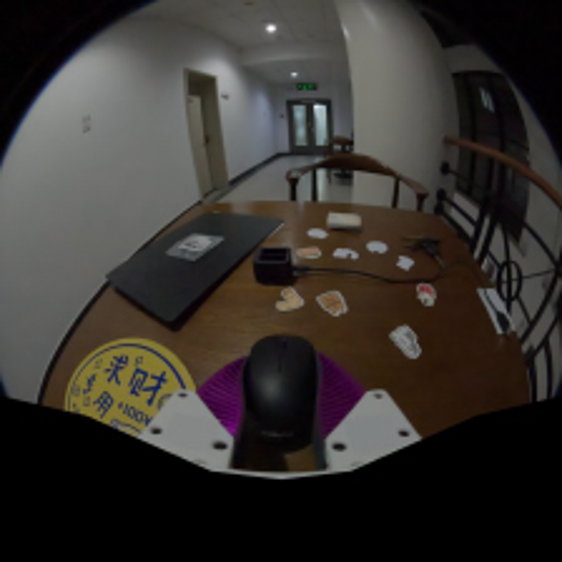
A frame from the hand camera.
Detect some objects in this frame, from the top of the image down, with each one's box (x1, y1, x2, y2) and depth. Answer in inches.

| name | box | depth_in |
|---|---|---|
| wooden chair | [326, 135, 354, 183] | 131.3 |
| wooden chair | [286, 153, 429, 211] | 40.0 |
| black laptop | [108, 213, 284, 329] | 12.1 |
| sticker | [166, 233, 223, 261] | 14.7 |
| sticker | [366, 241, 389, 253] | 14.2 |
| sticker | [296, 246, 321, 258] | 14.0 |
| black battery charger | [253, 248, 296, 286] | 11.3 |
| sticker | [416, 284, 437, 306] | 10.3 |
| sticker | [276, 289, 304, 311] | 10.8 |
| sticker | [316, 291, 349, 316] | 10.4 |
| sticker | [389, 326, 422, 359] | 8.2 |
| yellow round mouse pad | [65, 339, 196, 437] | 7.0 |
| purple round coaster | [198, 354, 364, 439] | 4.1 |

